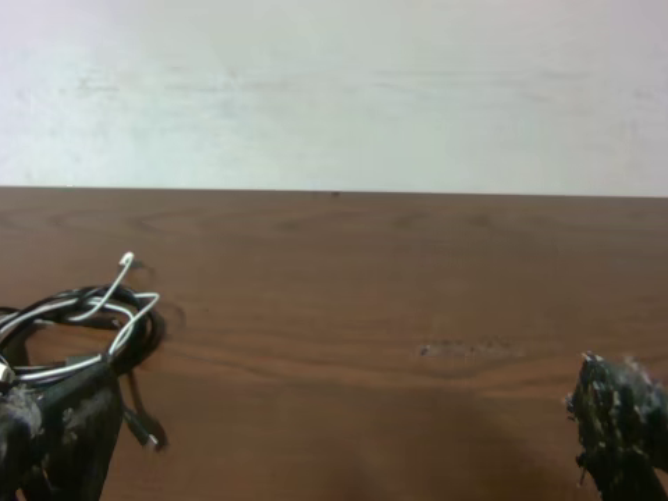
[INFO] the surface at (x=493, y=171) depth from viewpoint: 0.590 m
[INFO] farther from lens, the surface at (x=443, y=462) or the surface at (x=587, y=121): The surface at (x=587, y=121)
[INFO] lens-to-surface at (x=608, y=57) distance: 0.509 m
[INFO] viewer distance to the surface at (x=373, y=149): 0.594 m
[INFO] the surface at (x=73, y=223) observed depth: 0.572 m
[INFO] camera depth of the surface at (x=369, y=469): 0.270 m
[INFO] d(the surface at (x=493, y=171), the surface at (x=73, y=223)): 0.545 m
